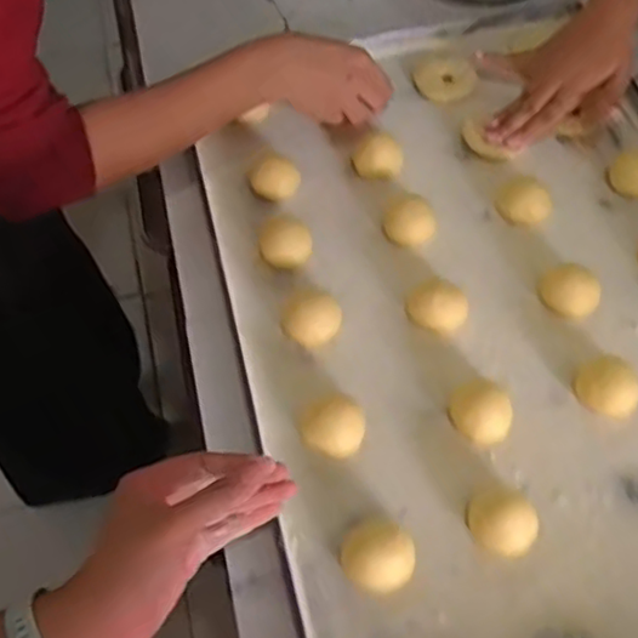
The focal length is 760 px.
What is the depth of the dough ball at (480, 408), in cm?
54.1
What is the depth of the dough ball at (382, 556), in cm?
48.5
